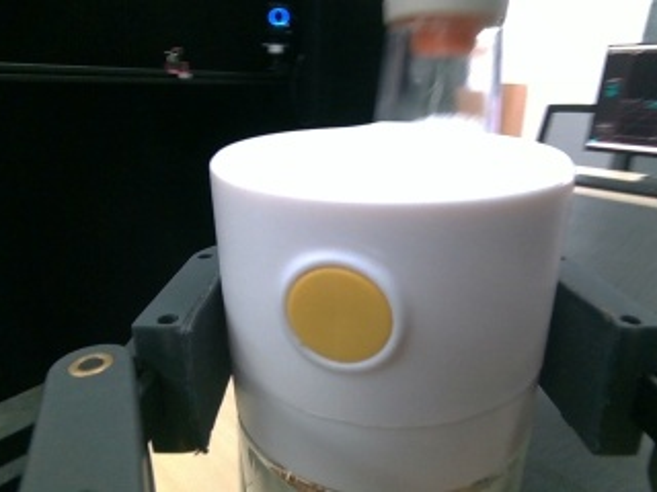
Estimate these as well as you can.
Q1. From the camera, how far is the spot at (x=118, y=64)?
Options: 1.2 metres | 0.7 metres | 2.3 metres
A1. 1.2 metres

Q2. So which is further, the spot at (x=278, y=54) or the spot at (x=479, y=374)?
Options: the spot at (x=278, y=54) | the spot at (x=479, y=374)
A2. the spot at (x=278, y=54)

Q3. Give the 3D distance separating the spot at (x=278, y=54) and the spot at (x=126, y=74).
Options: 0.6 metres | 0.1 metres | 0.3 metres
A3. 0.6 metres

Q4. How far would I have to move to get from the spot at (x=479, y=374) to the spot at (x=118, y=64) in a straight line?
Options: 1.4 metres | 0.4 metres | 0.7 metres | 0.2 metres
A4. 1.4 metres

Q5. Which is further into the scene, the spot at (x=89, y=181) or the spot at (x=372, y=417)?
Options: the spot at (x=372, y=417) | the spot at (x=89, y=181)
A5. the spot at (x=89, y=181)

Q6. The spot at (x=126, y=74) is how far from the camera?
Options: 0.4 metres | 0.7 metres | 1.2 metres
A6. 1.2 metres

